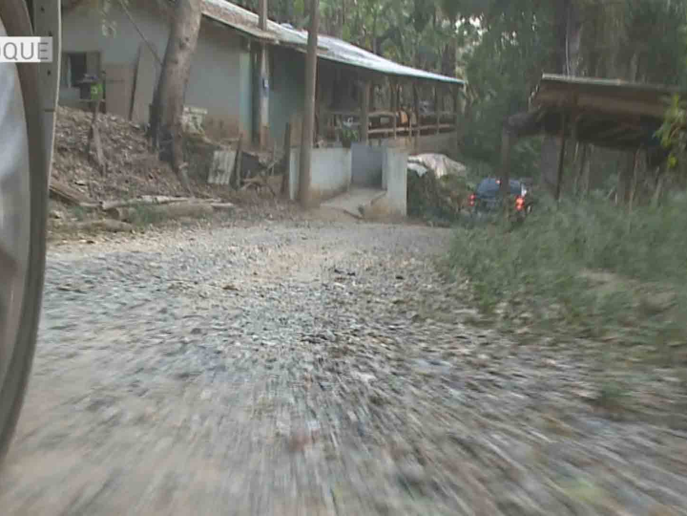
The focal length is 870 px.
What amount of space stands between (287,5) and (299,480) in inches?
1730

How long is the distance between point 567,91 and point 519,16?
10159 millimetres

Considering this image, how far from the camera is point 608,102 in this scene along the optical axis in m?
14.2

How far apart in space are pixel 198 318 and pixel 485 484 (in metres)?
4.13

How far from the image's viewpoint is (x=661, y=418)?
12.8ft

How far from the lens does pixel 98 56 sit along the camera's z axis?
2582 cm

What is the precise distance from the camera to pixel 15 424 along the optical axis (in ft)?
9.21

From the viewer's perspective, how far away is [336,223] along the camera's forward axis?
21.5 m

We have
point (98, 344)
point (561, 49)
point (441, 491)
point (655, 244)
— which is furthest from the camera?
point (561, 49)

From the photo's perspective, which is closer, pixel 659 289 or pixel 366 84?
pixel 659 289

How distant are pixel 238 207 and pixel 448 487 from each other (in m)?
18.8

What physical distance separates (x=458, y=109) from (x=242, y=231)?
29.7 m

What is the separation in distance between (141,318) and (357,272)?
465 cm

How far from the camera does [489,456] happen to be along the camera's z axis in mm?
3414

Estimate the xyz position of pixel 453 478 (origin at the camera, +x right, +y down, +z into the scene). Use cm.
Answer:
(40, 80, 316)

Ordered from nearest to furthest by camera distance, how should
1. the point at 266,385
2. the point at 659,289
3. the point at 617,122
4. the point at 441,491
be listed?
the point at 441,491 < the point at 266,385 < the point at 659,289 < the point at 617,122

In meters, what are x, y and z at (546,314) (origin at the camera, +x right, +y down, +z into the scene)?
(1.61, 0.45, 6.93)

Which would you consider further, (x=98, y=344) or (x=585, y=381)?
(x=98, y=344)

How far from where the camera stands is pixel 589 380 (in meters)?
4.73

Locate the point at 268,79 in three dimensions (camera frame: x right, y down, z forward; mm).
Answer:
(-2429, -5792, 28225)

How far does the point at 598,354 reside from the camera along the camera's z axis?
5472 mm

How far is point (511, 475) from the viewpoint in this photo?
125 inches

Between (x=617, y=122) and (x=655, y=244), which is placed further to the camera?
(x=617, y=122)
